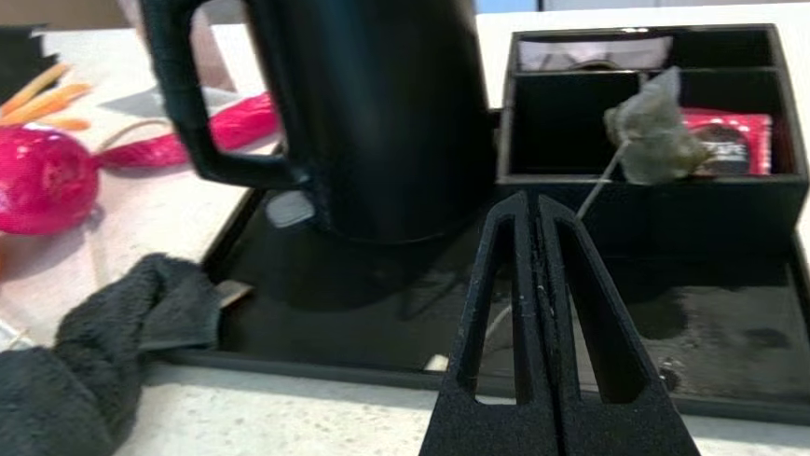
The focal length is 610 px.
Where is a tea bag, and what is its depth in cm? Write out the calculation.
Location: (663, 153)
Edges: (639, 93), (672, 180)
Size in pixels = sqrt((672 - 639)**2 + (180 - 93)**2) = 93 px
Real size ~ 4.7 cm
Distance from the camera = focal length * real size / size in pixels = 610 * 4.7 / 93 = 30.8 cm
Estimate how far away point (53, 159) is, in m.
0.392
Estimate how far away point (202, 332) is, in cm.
32.7
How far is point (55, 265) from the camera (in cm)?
40.7
